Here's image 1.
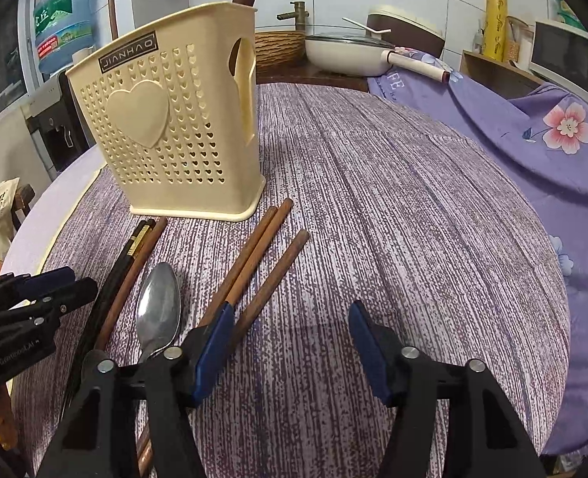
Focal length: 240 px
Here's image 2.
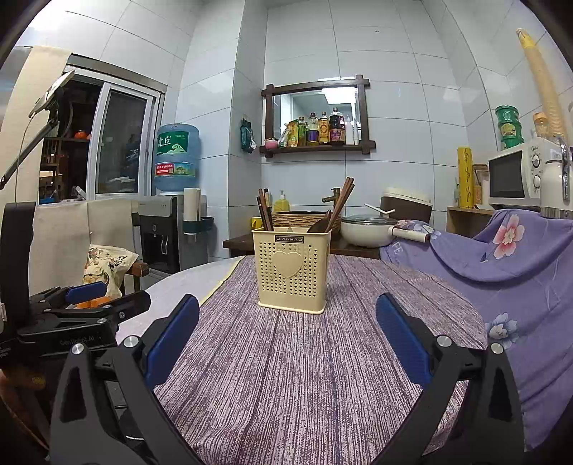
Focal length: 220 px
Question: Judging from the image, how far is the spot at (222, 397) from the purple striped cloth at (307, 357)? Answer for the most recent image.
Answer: Around 5.1 inches.

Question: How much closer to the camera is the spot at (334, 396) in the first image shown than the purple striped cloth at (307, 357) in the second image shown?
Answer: 6.4 inches.

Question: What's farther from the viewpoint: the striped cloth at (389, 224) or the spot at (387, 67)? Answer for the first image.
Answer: The spot at (387, 67).

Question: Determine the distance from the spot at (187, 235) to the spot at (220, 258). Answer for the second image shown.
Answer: Around 10.7 inches.

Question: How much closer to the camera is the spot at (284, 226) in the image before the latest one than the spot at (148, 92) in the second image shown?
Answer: 32.8 inches.

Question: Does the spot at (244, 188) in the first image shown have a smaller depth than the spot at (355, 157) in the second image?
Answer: Yep.

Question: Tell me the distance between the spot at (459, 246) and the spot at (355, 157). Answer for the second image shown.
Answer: Around 34.0 inches.

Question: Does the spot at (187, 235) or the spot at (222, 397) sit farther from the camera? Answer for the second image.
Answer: The spot at (187, 235).

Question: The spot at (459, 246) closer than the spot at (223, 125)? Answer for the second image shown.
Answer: Yep.

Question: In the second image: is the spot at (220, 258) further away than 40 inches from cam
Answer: Yep.

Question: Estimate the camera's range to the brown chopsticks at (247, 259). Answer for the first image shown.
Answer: Around 6.2 inches.

